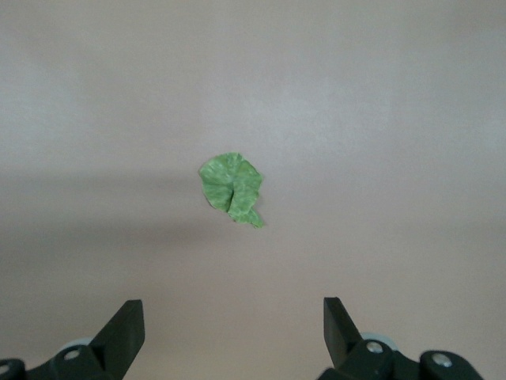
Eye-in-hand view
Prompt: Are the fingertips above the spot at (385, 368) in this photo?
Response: Yes.

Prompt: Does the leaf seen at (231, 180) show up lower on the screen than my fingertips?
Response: No.

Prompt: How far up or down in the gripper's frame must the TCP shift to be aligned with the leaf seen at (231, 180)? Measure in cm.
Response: Shift 3.6 cm up.

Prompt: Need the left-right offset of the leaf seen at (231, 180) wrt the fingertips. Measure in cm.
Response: Maybe 2.7 cm to the left.

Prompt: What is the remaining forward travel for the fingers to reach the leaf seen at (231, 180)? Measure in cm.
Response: The leaf seen at (231, 180): 38.1 cm.

